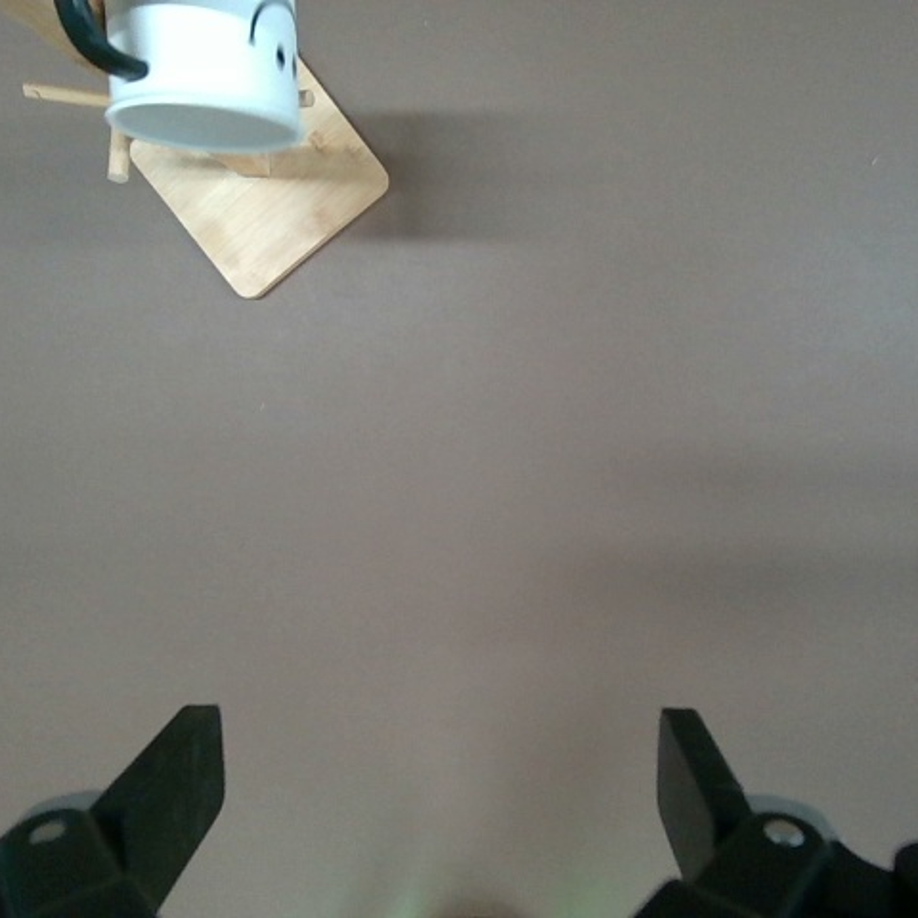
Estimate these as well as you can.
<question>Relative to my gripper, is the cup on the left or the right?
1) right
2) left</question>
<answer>2)</answer>
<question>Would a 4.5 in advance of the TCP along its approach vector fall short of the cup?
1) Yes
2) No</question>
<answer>1)</answer>
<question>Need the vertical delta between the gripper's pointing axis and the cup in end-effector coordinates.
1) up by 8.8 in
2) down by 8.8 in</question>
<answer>1)</answer>
